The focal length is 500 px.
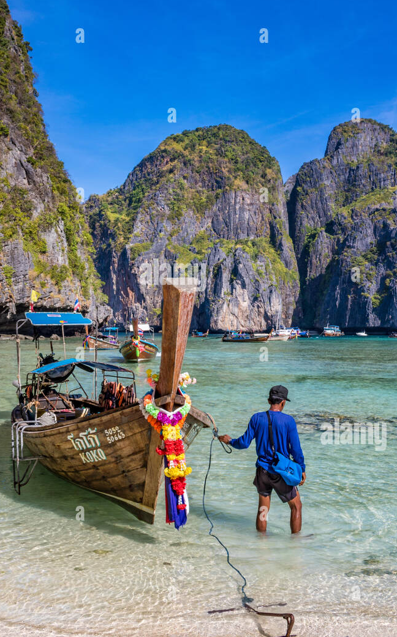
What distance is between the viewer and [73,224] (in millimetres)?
65884

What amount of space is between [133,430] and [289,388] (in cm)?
1679

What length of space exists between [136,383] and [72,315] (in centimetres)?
1271

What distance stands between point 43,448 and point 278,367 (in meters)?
26.7

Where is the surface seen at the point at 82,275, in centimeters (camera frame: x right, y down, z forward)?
(-1516, -564, 6472)

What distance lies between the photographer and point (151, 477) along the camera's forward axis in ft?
21.1

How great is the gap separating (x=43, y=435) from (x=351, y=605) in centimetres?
482

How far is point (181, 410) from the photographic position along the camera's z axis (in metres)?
5.82

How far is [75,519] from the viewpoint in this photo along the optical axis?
7049mm

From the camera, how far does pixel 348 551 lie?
20.8 ft

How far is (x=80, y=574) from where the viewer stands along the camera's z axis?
5420 mm

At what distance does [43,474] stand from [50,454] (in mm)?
1624

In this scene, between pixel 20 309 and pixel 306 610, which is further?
pixel 20 309

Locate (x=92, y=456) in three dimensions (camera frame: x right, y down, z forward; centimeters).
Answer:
(-147, 190, 696)

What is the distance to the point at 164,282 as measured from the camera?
208 inches

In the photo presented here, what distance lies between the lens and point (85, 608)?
472cm

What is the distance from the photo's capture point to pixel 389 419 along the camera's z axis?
1551cm

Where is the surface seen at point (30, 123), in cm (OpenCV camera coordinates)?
(-2174, -2522, 6324)

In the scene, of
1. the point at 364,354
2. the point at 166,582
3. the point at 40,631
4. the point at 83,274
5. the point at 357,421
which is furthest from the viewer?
the point at 83,274

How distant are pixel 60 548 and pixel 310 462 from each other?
5779mm

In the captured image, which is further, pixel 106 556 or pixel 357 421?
pixel 357 421

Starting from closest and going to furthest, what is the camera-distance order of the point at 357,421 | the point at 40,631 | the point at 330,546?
1. the point at 40,631
2. the point at 330,546
3. the point at 357,421

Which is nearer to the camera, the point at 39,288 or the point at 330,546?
the point at 330,546
